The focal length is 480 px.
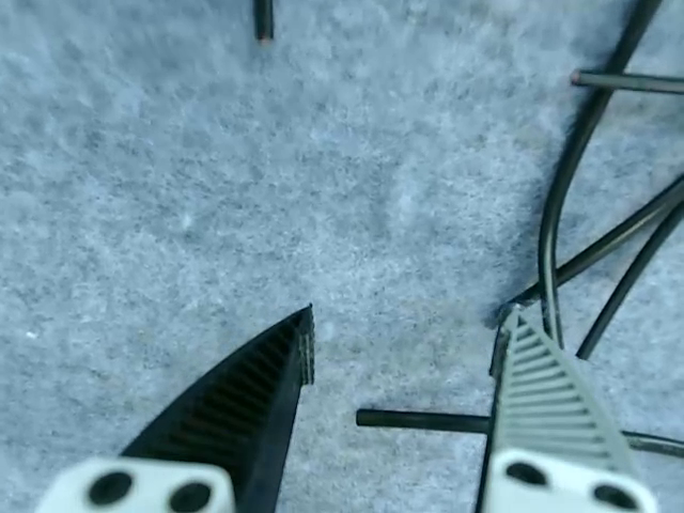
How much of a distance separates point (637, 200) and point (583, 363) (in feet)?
0.17

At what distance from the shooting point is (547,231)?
0.390 feet

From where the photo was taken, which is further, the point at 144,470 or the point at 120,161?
the point at 120,161

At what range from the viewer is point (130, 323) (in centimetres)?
13.7

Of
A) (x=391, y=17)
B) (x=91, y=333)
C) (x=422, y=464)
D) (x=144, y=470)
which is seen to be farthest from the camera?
(x=422, y=464)

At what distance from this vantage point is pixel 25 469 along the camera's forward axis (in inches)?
6.65

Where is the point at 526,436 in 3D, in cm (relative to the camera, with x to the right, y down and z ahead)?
(3.1, 3.0, 8.2)

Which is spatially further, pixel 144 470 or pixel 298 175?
pixel 298 175

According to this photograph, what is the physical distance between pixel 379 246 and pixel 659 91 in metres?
0.07

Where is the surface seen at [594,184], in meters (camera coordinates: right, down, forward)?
(0.060, -0.017, 0.116)

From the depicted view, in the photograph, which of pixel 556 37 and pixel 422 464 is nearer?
pixel 556 37

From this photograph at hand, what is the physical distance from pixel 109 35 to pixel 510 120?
0.288 ft

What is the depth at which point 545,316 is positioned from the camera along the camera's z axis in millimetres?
126

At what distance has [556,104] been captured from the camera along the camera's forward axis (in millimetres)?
107

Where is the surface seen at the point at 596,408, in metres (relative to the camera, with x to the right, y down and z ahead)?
(0.045, 0.027, 0.086)

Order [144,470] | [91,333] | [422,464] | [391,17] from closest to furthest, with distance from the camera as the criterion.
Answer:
[144,470] → [391,17] → [91,333] → [422,464]

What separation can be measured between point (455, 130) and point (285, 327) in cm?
6.1

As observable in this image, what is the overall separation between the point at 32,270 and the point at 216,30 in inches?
3.18

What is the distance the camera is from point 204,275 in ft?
0.42

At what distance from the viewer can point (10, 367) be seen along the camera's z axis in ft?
0.48

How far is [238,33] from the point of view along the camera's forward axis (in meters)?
0.10

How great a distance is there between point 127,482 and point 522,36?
0.358 ft

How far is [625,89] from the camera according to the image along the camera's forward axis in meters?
0.10
